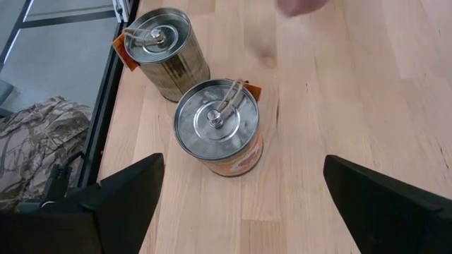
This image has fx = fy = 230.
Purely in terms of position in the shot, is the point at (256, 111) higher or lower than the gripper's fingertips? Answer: Higher.
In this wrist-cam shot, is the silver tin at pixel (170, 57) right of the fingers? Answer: No.
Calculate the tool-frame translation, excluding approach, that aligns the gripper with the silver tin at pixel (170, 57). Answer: 66 millimetres left and 40 millimetres up.
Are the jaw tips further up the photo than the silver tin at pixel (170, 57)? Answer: No.
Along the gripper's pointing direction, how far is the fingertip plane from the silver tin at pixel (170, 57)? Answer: Approx. 146 millimetres.
